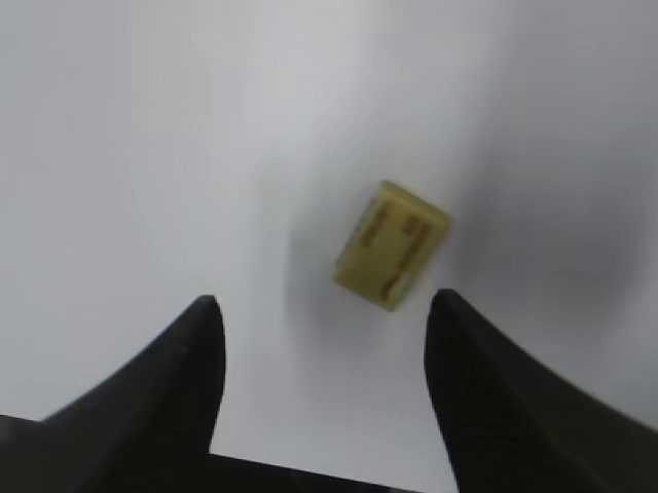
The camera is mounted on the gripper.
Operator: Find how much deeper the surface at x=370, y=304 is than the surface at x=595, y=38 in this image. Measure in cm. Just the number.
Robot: 3.4
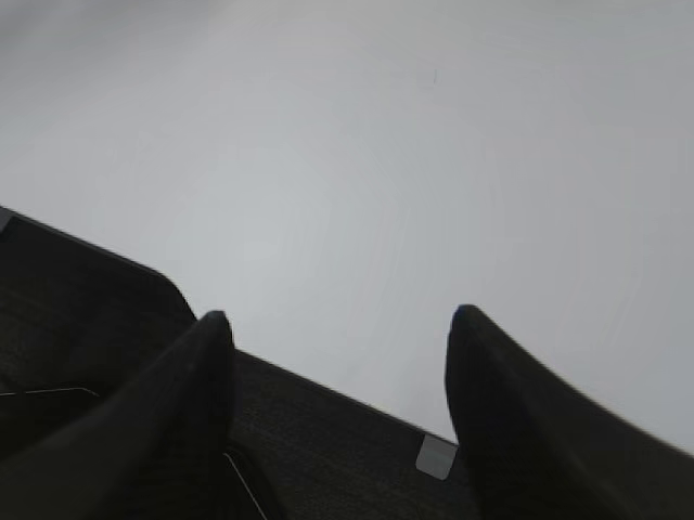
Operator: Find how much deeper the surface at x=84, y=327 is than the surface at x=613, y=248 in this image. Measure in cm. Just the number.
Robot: 67.7
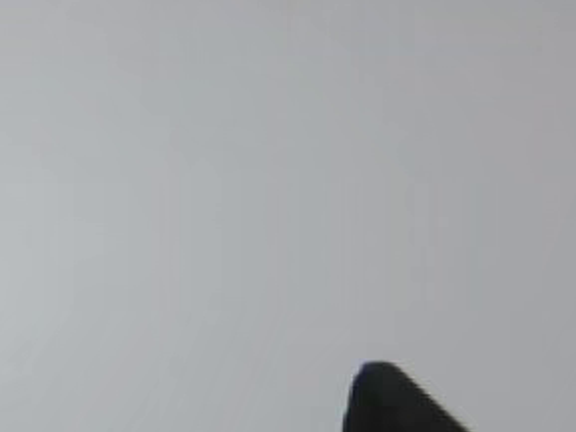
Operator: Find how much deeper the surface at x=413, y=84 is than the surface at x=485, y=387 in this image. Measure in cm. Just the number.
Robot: 5.5
